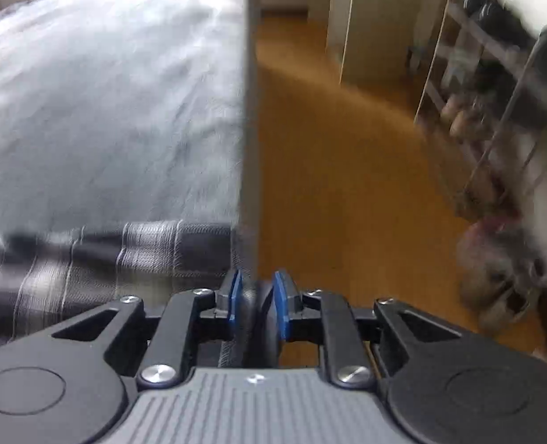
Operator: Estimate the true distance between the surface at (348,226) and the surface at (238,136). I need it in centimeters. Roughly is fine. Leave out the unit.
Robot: 59
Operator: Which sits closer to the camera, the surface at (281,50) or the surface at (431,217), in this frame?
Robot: surface at (431,217)
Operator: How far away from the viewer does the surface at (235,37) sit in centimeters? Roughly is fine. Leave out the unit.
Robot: 55
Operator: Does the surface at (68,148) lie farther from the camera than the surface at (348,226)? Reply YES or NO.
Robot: NO
